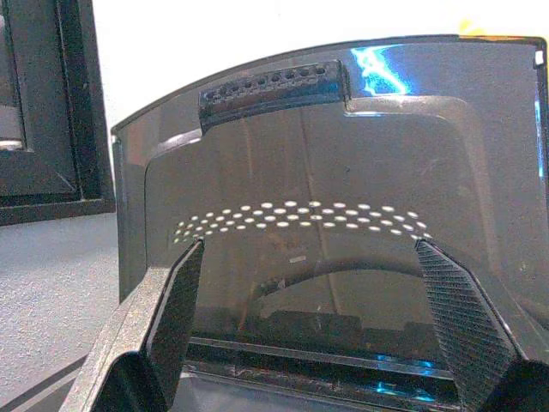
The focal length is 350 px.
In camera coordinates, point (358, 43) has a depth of 295 mm.
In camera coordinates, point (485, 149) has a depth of 254 mm.
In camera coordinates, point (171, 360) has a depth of 81 mm.
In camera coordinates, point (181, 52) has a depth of 553 mm.
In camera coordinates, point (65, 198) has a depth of 535 mm.
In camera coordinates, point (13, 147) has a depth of 486 mm.
